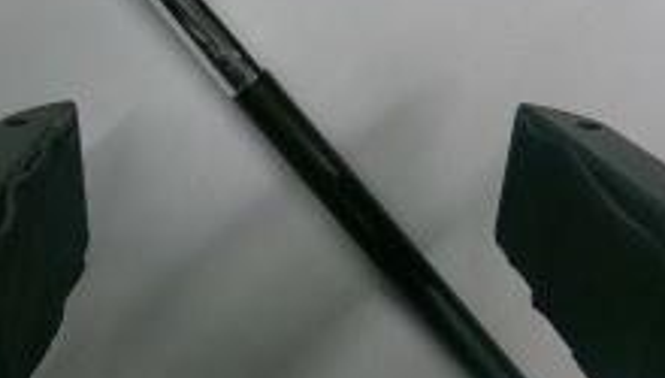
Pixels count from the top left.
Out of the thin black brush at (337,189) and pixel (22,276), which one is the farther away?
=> The thin black brush at (337,189) is further.
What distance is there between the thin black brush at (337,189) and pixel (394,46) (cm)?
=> I'd say 2.8 cm.
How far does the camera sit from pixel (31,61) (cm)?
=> Pixel (31,61) sits about 10.4 cm away.
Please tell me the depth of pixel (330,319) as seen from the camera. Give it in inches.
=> I'd estimate 4.7 in.
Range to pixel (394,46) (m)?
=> Roughly 0.119 m from the viewpoint.
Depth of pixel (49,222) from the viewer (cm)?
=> Depth: 8.4 cm.
